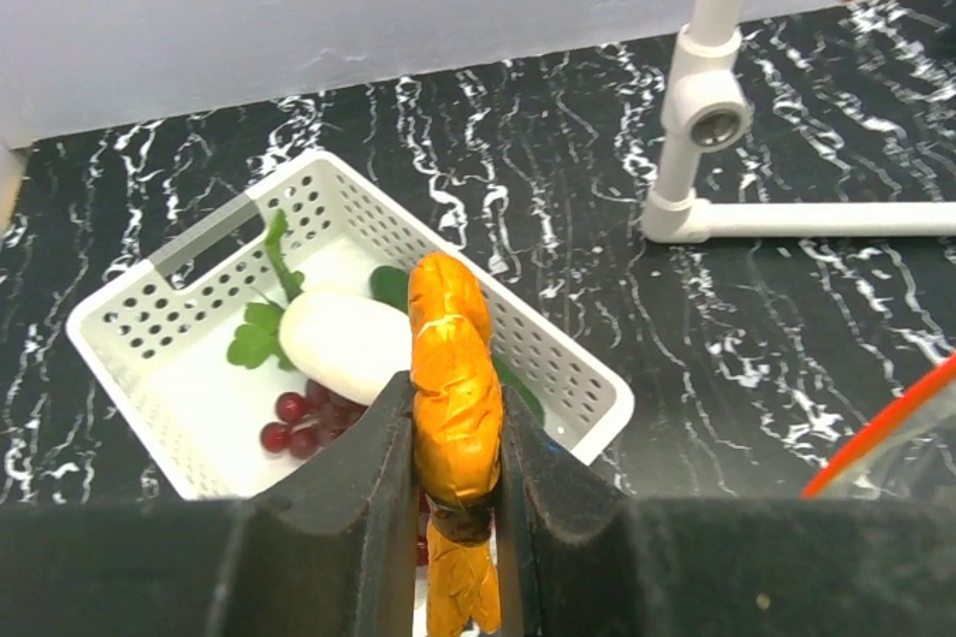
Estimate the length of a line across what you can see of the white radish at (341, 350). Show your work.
Real size ≈ 5.5 cm
Edge pixels: (324, 386), (368, 298)
Size in pixels = sqrt((368 - 324)^2 + (386 - 298)^2) = 98 px
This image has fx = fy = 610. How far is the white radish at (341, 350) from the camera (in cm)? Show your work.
Depth = focal length * real size / size in pixels = 610 * 5.5 / 98 = 34.2 cm
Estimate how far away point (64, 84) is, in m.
0.57
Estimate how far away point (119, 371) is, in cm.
39.1
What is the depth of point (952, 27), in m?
0.60
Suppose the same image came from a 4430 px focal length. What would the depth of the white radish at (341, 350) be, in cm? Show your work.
Depth = focal length * real size / size in pixels = 4430 * 5.5 / 98 = 248.6 cm
